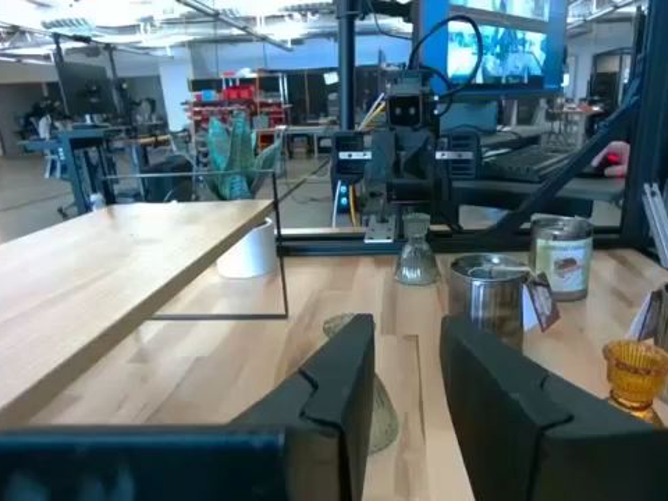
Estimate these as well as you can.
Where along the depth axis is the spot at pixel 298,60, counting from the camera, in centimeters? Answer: Approximately 403.7 centimeters.
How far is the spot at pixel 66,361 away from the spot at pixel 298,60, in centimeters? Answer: Roughly 421.0 centimeters.
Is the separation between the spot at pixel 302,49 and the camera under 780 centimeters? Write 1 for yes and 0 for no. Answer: 1
